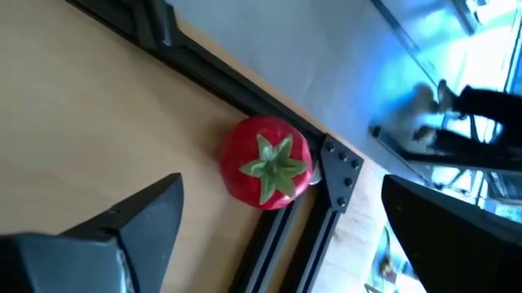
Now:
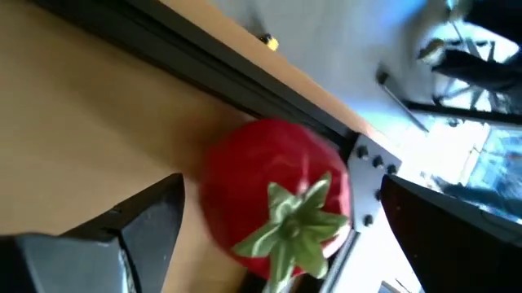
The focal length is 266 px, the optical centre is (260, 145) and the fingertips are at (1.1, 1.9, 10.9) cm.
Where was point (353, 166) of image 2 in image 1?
[324, 156]
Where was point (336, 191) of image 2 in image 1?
[298, 148]
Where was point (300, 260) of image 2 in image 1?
[279, 186]
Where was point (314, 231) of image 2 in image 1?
[286, 171]
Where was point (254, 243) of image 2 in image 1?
[251, 167]
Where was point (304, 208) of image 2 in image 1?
[279, 156]
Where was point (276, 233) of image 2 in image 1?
[263, 168]
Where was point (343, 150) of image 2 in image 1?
[317, 145]
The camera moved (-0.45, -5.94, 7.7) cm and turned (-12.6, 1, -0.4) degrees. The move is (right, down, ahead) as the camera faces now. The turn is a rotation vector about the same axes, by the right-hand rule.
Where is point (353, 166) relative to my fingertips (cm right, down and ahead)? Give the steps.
In image 1: (324, 156)
Lens distortion: small
Without the rotation = (324, 156) rotated by (12.6, -1, 0.4) degrees = (320, 98)
Parallax in y = 98 - 166 = -68 px
Pixels from centre = 98 - 145 = -47 px
Depth = (focal length * move down - pixels from centre * move ahead) / parallax = (266 * (-5.94) - (-47) * 7.7) / (-68) = (-1580.04 - (-361.9)) / (-68) = -1218.14 / (-68) = 17.9 cm
Right of the camera = (x - centre x) * depth / focal length = (353 - 260) * 17.9 / 266 = 6.3 cm
Down from the camera = (y - centre y) * depth / focal length = (166 - 145) * 17.9 / 266 = 1.4 cm
From the fingertips = (right, down, depth) - fingertips = (6.3, 1.4, 17.9) - (1.1, 1.9, 10.9) = (5.2, -0.5, 7.0) cm
Between the fingers? no
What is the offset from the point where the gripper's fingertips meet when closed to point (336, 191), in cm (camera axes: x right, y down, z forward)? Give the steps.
In image 1: (298, 148)
Lens distortion: small
Without the rotation = (298, 148) rotated by (12.6, -1, 0.4) degrees = (294, 89)
Parallax in y = 89 - 191 = -102 px
Pixels from centre = 89 - 145 = -56 px
Depth = (focal length * move down - pixels from centre * move ahead) / parallax = (266 * (-5.94) - (-56) * 7.7) / (-102) = (-1580.04 - (-431.2)) / (-102) = -1148.84 / (-102) = 11.3 cm
Right of the camera = (x - centre x) * depth / focal length = (336 - 260) * 11.3 / 266 = 3.2 cm
Down from the camera = (y - centre y) * depth / focal length = (191 - 145) * 11.3 / 266 = 2.0 cm
From the fingertips = (right, down, depth) - fingertips = (3.2, 2.0, 11.3) - (1.1, 1.9, 10.9) = (2.1, 0.1, 0.4) cm
Between the fingers? maybe
